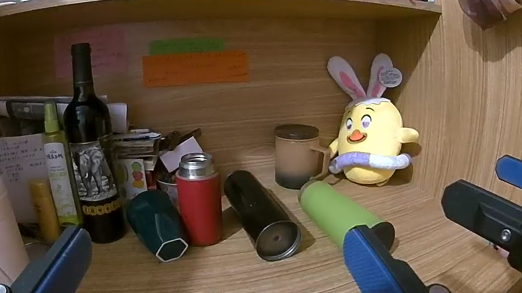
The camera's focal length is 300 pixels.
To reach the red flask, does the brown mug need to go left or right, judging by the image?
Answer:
left
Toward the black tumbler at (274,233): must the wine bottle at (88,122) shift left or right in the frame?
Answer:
right
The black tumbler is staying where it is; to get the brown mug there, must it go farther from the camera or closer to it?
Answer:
closer
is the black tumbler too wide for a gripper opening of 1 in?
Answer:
yep
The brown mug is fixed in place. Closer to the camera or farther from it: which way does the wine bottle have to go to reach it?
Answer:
farther
